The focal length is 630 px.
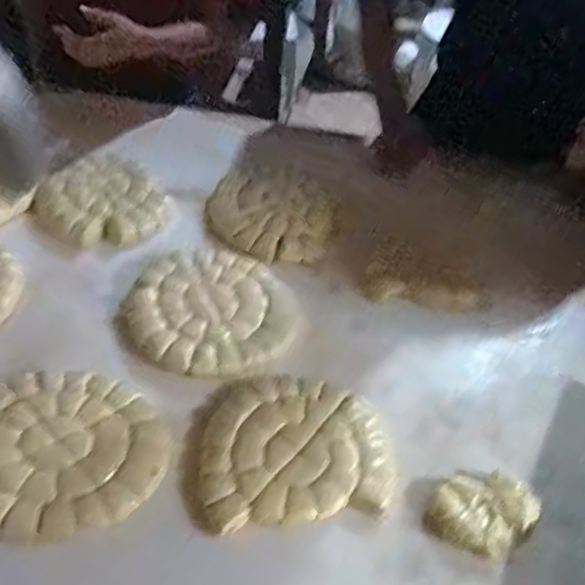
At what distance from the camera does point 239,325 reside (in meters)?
0.93

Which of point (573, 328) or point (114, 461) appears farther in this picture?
point (573, 328)

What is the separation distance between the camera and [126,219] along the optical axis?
1.08 metres

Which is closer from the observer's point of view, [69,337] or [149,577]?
[149,577]

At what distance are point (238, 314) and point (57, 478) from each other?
34.8cm

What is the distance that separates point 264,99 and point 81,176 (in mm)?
1223

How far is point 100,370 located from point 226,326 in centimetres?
18.8

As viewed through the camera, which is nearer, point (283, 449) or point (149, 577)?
point (149, 577)

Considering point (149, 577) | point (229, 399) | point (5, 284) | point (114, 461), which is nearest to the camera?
point (149, 577)

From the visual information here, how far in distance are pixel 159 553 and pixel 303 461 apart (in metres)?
0.21

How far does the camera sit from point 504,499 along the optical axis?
2.471ft

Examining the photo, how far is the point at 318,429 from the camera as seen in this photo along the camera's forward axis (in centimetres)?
81.4

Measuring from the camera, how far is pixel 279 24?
216.0 cm

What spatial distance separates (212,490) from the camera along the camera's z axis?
2.454 feet

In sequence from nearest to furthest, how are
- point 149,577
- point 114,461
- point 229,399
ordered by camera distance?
1. point 149,577
2. point 114,461
3. point 229,399

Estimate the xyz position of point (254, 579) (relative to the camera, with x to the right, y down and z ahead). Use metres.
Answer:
(-0.045, 0.335, 0.689)

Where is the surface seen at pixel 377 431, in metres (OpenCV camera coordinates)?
(0.113, 0.188, 0.827)

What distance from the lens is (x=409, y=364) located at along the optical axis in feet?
3.07

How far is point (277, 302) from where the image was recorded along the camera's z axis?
0.97 meters

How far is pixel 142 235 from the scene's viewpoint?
41.59 inches

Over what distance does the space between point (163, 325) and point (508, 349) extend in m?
0.52

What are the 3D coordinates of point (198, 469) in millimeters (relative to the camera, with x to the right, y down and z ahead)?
(-119, 224, 767)

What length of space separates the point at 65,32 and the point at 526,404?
942 millimetres
